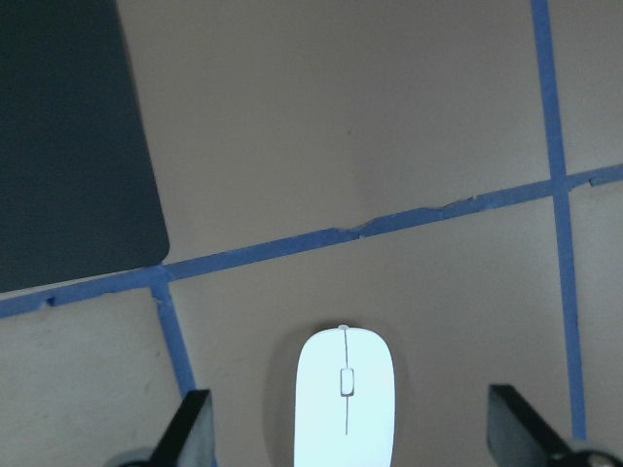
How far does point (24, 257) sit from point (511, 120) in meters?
0.28

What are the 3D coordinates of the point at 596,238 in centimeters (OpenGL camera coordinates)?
(17.3, -0.3, -27.7)

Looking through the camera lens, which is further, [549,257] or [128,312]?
[549,257]

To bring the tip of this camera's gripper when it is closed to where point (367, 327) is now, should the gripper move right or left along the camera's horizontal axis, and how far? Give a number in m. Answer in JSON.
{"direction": "right", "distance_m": 0.020}

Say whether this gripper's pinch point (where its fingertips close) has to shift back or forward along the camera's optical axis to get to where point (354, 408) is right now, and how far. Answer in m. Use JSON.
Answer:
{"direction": "forward", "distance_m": 0.094}

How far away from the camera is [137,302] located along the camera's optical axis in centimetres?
25.1

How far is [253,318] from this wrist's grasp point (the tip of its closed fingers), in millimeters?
112

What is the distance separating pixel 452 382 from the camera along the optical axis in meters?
0.28

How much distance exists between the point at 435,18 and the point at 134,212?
19.0cm

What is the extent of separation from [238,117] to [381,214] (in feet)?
0.31

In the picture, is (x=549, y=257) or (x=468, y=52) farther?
(x=549, y=257)

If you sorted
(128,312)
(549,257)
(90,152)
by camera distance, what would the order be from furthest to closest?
1. (549,257)
2. (128,312)
3. (90,152)

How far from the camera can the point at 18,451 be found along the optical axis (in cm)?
26.1

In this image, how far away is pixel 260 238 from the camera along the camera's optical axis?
25.2 cm

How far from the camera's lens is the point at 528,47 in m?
0.25

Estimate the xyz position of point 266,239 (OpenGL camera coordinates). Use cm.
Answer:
(-2.6, -0.4, -25.3)

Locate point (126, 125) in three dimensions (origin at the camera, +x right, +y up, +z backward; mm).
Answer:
(-96, 55, -231)

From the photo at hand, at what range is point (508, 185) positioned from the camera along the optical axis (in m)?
0.26

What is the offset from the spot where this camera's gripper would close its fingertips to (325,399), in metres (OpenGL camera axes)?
(-0.005, -0.035, -0.092)

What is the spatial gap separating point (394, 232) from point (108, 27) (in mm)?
182

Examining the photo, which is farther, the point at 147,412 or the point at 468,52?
the point at 147,412

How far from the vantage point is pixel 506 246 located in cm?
27.1

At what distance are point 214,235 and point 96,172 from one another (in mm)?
68

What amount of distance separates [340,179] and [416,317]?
96 millimetres

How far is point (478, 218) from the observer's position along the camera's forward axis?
0.869 ft

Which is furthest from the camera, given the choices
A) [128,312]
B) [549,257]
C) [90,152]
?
[549,257]

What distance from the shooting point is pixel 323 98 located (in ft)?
0.79
